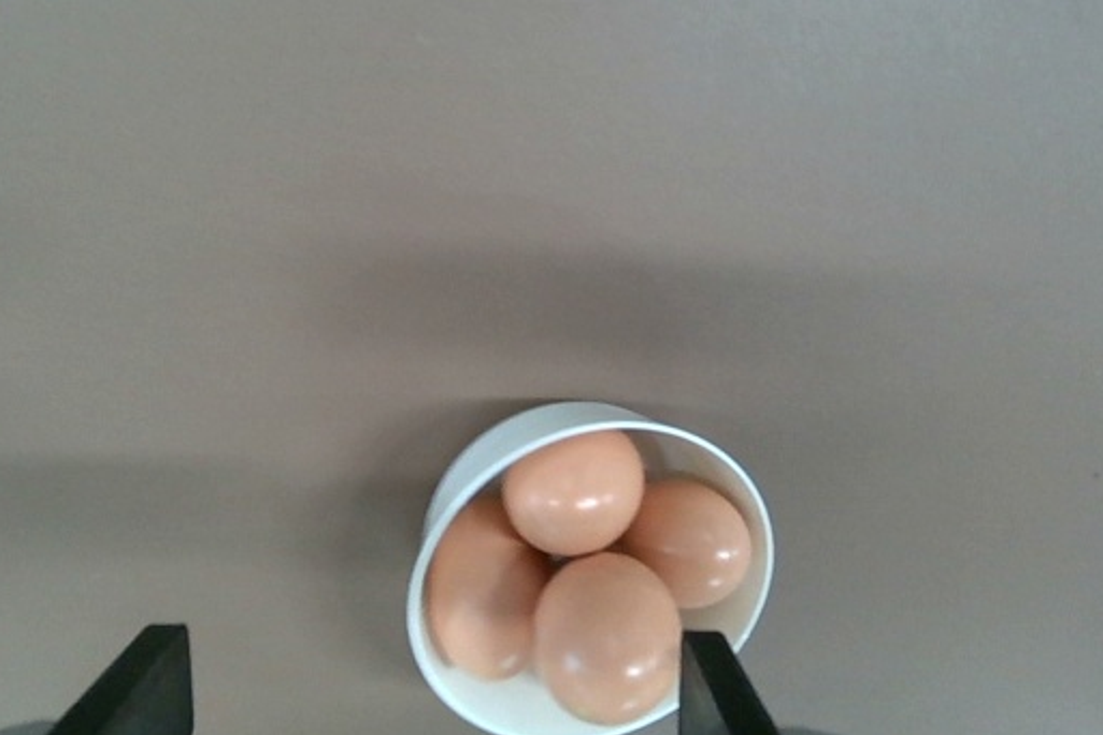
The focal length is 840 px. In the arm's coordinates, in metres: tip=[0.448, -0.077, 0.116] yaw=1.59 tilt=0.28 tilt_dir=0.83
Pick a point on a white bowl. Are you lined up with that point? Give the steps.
White bowl: pixel (471, 471)
Where the gripper would land: (385, 417)
Error right in the picture ~ 0.023 m
Error up in the picture ~ -0.007 m
Picture right, in the arm's axes = (cos(yaw), sin(yaw)) = (cos(1.59), sin(1.59)) = (-0.019, 1.000)
Picture up, in the arm's axes = (-sin(yaw), cos(yaw)) = (-1.000, -0.019)
Move = error right * picture right + error up * picture up = 0.023 * (-0.019, 1.000) + (-0.007) * (-1.000, -0.019) = (0.007, 0.023) m
New position = tip + move = (0.448, -0.077) + (0.007, 0.023) = (0.455, -0.054) m
Length of the move = sqrt(0.007**2 + 0.023**2) = 0.024 m
Lined up (within 0.02 m)? 0.024 >= 0.02, so no
